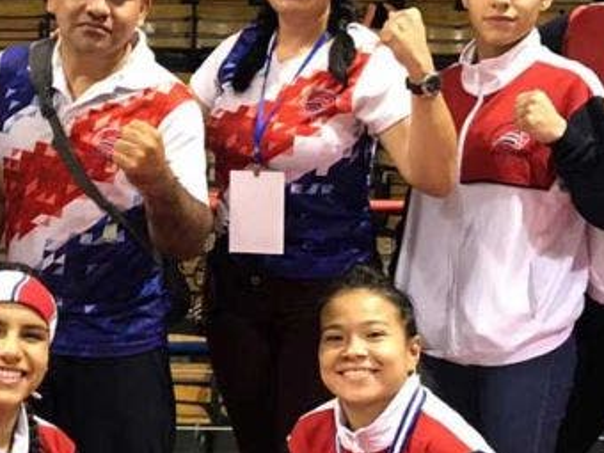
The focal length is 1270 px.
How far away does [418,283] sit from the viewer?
2.24 meters

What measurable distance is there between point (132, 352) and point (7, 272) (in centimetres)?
29

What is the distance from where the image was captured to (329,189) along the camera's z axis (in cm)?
215

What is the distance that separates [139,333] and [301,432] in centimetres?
31

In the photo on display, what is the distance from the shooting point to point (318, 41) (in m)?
2.14

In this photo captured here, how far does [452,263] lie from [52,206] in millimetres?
681

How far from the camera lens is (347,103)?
2.11m

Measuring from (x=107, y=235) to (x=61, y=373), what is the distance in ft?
0.81

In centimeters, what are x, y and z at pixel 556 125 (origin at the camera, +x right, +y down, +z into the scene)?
(38, -15, 202)

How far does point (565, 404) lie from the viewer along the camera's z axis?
2.25 m

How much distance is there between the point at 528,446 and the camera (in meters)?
2.19

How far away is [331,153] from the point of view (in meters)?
2.11

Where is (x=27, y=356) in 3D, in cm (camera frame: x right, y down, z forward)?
(-40, 19, 182)

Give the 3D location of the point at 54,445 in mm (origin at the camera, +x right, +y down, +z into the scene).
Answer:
(-383, 340, 1935)

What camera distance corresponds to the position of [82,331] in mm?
2041

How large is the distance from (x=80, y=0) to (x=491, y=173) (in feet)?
2.38

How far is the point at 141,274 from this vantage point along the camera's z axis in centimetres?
207

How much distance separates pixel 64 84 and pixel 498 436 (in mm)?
932

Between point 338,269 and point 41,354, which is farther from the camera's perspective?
point 338,269

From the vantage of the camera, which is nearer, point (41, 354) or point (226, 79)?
point (41, 354)
